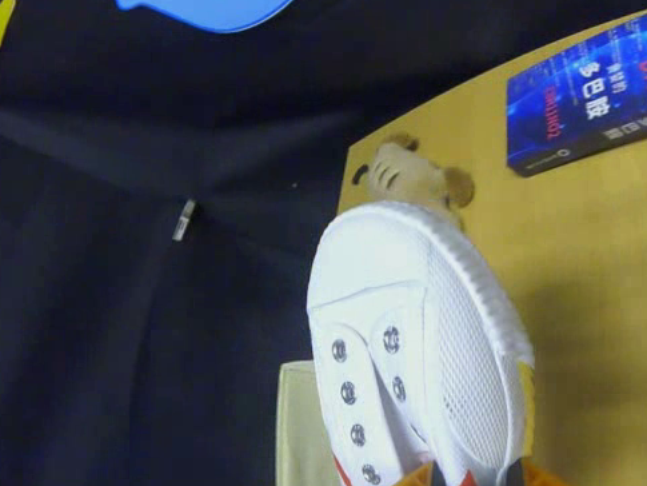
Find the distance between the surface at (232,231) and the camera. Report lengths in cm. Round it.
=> It's about 124 cm away.
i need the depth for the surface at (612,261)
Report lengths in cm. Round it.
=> Looks like 36 cm.
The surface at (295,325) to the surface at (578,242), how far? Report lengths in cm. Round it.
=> Straight line: 88 cm.
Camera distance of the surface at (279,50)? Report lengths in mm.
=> Somewhere near 779 mm.
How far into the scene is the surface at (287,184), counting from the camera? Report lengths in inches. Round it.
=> Its depth is about 48 in.
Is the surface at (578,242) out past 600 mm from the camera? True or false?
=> false
